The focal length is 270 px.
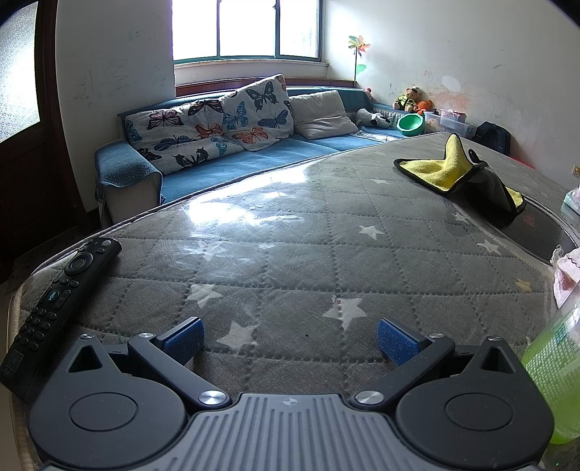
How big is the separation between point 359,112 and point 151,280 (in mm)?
2518

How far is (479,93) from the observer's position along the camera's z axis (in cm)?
163.7

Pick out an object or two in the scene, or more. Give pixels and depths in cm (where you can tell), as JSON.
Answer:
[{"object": "dark round hob", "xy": [540, 232]}, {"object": "blue sofa", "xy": [232, 159], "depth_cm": 132.6}, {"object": "tabletop", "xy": [290, 254], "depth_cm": 21.8}, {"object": "green bottle", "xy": [555, 366]}, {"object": "black remote", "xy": [54, 301]}]

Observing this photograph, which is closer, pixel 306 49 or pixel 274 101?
pixel 274 101

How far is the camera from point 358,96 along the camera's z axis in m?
2.299

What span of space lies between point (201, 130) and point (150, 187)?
2.287 ft

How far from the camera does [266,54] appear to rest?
89.91 inches

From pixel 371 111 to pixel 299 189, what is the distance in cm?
259.0

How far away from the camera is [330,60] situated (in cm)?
259.4

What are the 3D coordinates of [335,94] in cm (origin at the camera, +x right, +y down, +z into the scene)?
(37.3, -134.1, 195.9)

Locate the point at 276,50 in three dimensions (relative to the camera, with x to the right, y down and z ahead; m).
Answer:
(-0.151, -2.192, 2.297)

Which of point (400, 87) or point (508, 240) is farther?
point (400, 87)

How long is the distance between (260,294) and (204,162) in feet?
4.305

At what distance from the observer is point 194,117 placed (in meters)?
1.318

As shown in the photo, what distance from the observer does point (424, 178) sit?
350mm

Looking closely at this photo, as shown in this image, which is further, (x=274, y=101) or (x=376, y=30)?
(x=376, y=30)

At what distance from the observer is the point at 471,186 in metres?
0.306

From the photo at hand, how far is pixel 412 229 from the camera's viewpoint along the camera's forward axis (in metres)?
0.250
